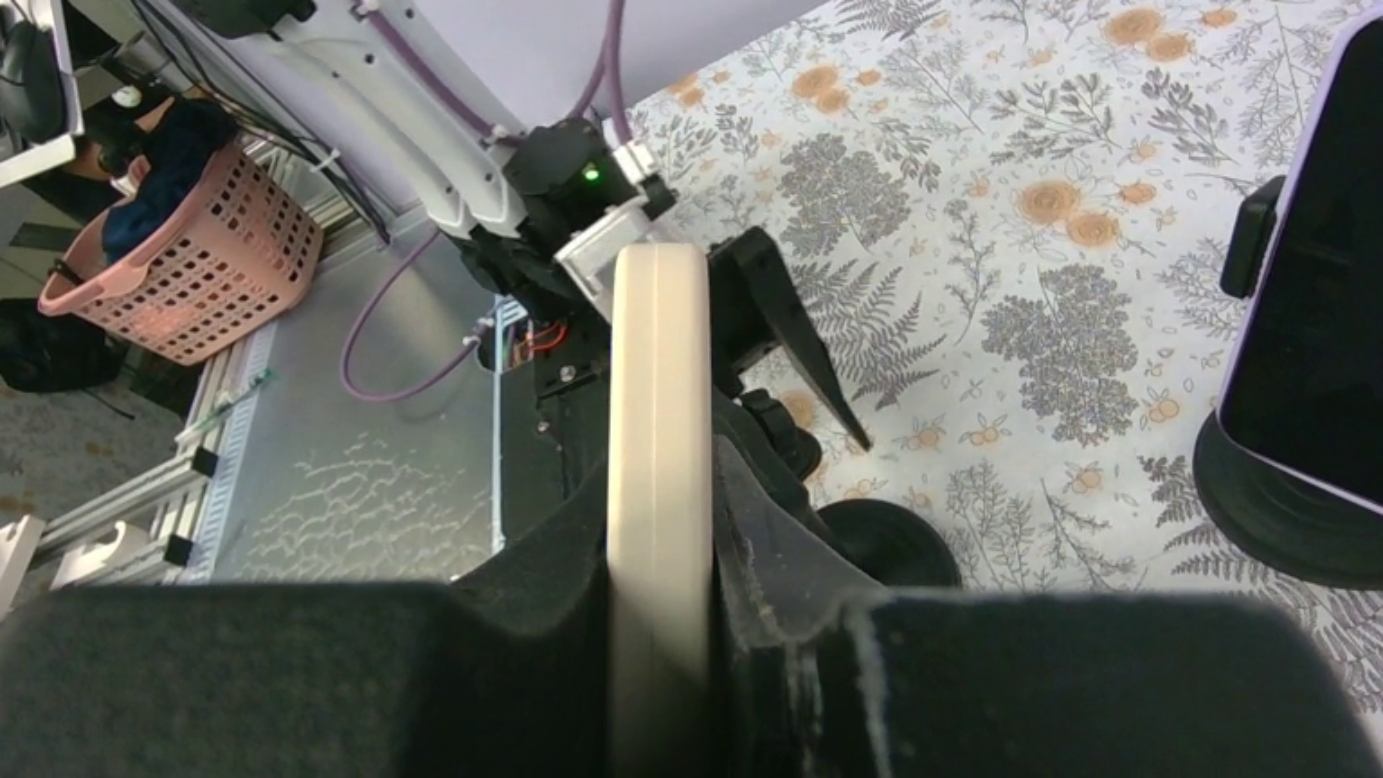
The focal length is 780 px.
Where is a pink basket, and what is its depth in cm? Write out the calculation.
Pixel: (216, 272)
Endpoints: (95, 322), (294, 203)
Apparent size = sqrt((294 - 95)^2 + (322 - 203)^2) = 232 px
Physical size ≈ 26.8 cm
Distance = focal length * physical size / apparent size = 780 * 26.8 / 232 = 90.1 cm
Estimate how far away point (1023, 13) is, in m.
0.67
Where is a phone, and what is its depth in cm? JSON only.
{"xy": [1324, 407], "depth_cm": 24.8}
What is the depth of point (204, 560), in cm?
76.5
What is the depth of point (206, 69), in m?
0.82
